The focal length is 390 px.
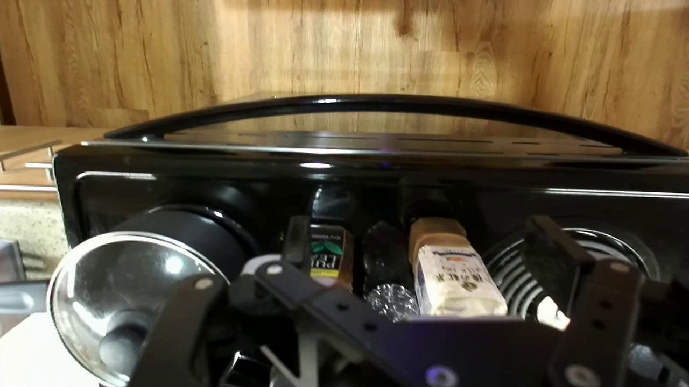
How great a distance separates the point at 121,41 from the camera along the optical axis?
127.8 centimetres

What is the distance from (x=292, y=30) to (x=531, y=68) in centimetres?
77.1

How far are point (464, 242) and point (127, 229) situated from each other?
32.3cm

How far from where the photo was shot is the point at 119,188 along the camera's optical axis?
0.450 metres

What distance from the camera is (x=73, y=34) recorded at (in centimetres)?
127.9

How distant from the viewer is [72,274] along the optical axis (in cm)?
38.2

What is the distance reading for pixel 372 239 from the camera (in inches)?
18.43

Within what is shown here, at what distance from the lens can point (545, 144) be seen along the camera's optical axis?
1.644 feet

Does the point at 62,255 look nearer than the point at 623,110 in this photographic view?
Yes

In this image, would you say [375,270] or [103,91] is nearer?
[375,270]

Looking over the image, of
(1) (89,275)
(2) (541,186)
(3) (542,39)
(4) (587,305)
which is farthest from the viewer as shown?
(3) (542,39)

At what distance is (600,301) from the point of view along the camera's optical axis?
94 millimetres

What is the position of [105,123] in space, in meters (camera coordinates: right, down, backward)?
(-0.832, -0.244, -1.358)

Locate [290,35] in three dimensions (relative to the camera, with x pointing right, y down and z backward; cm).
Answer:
(-17.8, -50.6, -125.4)

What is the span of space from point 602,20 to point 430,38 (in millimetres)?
521

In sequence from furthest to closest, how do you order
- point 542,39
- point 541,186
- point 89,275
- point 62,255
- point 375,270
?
point 542,39
point 62,255
point 375,270
point 541,186
point 89,275

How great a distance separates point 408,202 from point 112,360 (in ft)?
1.061

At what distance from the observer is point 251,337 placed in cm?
11.5

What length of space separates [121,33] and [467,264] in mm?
1371

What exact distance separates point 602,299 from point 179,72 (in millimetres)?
1417

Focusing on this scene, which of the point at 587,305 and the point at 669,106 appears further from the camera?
the point at 669,106

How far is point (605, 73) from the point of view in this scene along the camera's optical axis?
125.7cm

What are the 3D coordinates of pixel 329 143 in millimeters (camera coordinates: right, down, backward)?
(-21, -62, -483)
